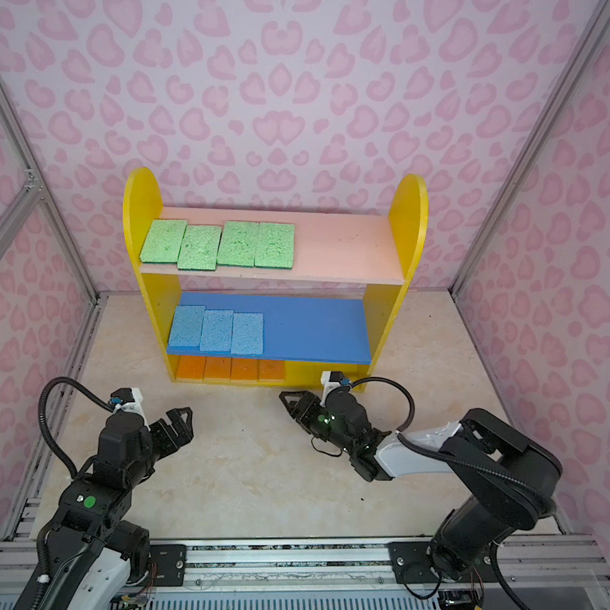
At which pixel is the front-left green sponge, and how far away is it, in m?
(163, 244), 0.718 m
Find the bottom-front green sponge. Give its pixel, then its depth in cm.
(198, 252), 70.8 cm
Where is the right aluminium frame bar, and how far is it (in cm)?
(605, 13), 70.0 cm
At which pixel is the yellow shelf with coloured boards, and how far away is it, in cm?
(191, 338), 91.9 cm
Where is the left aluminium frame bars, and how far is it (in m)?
(36, 182), 0.925 m
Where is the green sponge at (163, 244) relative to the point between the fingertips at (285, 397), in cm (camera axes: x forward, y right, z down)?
-17.5, -24.4, -32.3
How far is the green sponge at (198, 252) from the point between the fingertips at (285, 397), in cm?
39.9
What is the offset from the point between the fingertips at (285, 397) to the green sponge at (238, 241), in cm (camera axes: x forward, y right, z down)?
-16.7, -10.3, -33.1
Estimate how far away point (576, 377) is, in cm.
82.3
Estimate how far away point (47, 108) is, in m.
0.84
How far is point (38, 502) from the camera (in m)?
0.84
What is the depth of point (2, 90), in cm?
79.6
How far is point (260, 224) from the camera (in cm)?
75.8
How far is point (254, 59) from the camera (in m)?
0.79
